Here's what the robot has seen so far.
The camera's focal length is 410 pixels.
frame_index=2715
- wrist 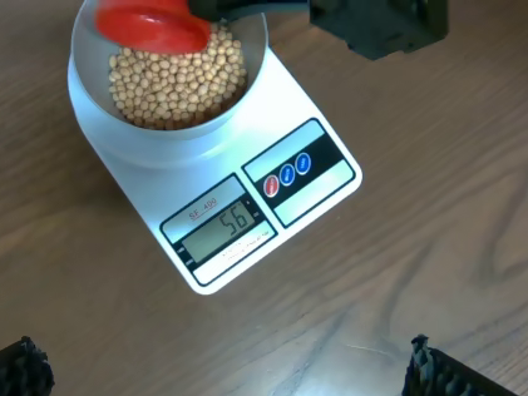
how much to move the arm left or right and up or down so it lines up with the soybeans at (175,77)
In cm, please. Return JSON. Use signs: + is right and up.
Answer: {"right_cm": -3.7, "up_cm": 4.1}
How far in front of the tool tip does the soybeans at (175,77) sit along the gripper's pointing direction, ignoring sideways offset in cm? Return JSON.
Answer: {"estimate_cm": 22.2}
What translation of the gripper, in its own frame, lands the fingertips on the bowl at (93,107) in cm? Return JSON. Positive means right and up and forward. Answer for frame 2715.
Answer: {"right_cm": -8.5, "up_cm": 2.7, "forward_cm": 18.9}
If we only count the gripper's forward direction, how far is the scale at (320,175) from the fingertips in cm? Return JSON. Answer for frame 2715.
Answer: {"estimate_cm": 21.5}
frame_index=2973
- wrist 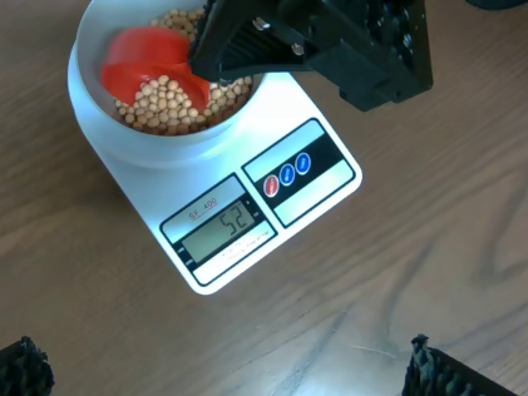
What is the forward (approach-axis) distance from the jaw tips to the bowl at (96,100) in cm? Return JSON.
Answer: {"estimate_cm": 17.9}
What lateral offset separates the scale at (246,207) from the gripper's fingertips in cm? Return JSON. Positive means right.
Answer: {"right_cm": 1.2}
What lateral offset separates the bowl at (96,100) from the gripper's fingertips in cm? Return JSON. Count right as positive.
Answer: {"right_cm": -8.0}
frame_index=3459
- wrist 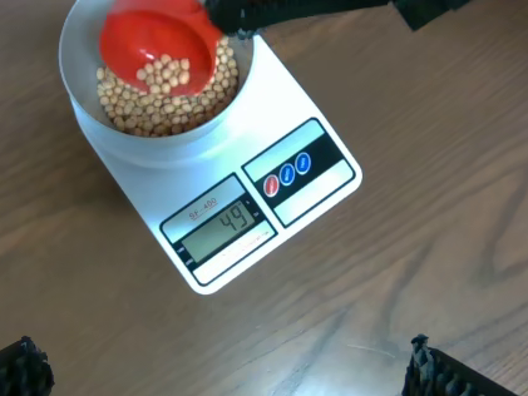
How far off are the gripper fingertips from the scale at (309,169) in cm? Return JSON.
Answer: {"estimate_cm": 22.6}
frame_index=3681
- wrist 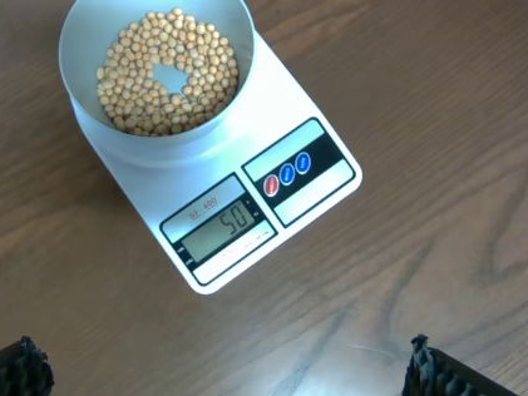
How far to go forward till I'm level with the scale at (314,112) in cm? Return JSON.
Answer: {"estimate_cm": 23.9}
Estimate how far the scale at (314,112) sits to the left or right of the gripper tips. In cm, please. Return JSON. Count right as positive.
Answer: {"right_cm": 6.2}
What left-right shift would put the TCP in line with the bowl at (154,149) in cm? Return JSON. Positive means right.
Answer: {"right_cm": -4.7}
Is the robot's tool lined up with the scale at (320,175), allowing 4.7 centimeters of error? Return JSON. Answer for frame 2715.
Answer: {"estimate": false}
